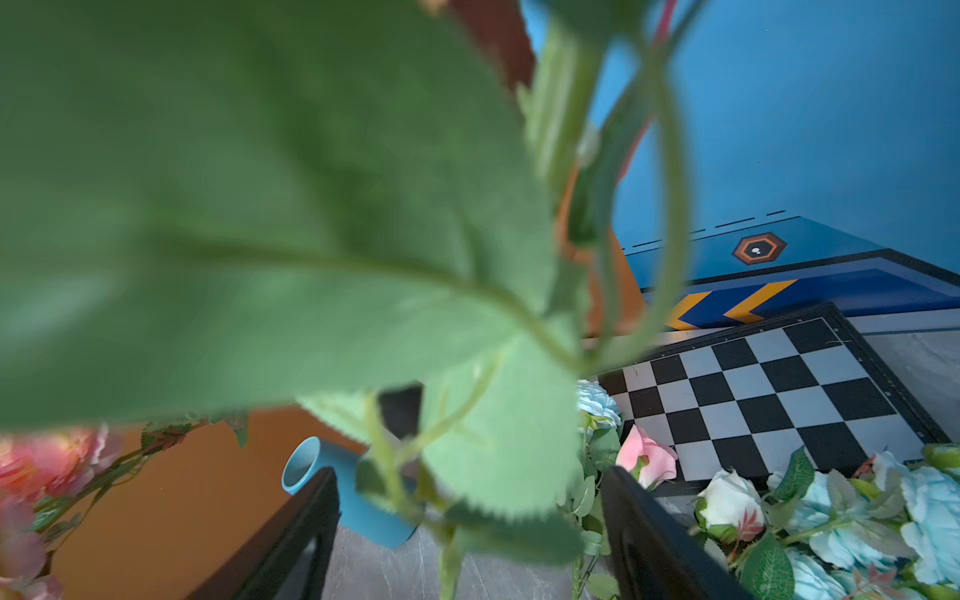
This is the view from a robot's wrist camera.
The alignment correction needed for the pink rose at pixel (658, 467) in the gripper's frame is 190 millimetres right and 212 millimetres down.
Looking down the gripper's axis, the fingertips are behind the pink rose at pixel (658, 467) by 170 millimetres.
